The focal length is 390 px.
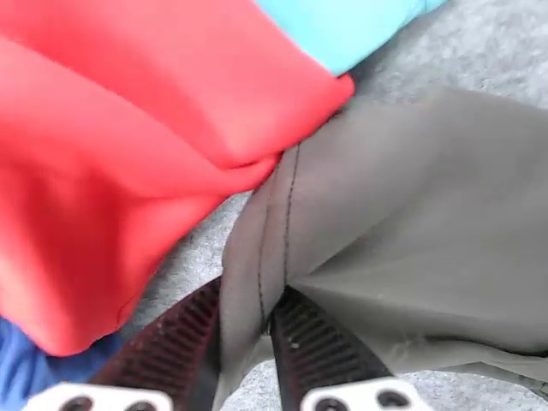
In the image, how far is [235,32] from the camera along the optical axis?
4.41 inches

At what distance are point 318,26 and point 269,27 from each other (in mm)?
14

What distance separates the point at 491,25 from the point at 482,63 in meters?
0.013

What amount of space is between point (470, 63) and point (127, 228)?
144mm

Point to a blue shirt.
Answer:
[26, 377]

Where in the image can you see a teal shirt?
[342,26]

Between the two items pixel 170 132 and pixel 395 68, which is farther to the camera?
pixel 395 68

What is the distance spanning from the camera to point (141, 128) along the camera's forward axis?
0.406 feet

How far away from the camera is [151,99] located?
12.1 centimetres

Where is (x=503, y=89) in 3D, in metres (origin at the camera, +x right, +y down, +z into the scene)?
(0.092, -0.044, 0.151)

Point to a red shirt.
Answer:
(128, 128)

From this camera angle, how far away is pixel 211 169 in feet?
0.429

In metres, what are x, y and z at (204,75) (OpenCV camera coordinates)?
(-0.018, -0.038, 0.118)

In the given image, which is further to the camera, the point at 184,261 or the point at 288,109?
the point at 184,261

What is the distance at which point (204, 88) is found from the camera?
0.119 meters

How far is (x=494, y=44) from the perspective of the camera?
14.2 cm

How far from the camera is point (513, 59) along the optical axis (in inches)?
5.70

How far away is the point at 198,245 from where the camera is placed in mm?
186

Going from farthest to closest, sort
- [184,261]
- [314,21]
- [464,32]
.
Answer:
[184,261] > [464,32] > [314,21]
